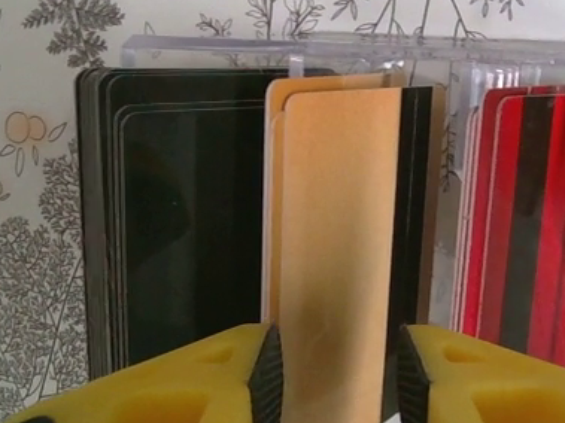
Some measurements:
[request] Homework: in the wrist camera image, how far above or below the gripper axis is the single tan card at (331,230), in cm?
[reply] up 0.5 centimetres
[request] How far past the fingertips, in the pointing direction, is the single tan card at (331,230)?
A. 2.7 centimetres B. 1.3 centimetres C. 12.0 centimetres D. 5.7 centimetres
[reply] A. 2.7 centimetres
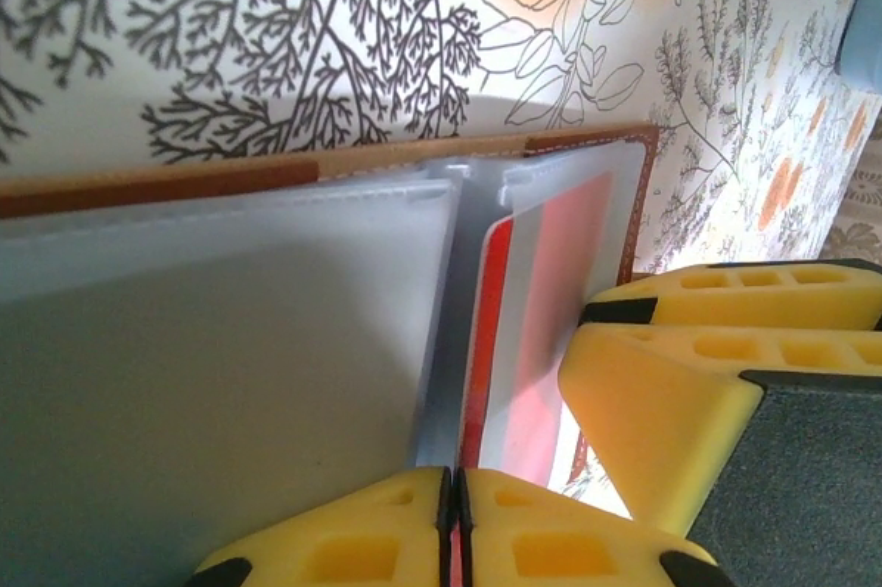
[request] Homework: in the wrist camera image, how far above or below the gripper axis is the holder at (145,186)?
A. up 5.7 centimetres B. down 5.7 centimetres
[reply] A. up 5.7 centimetres
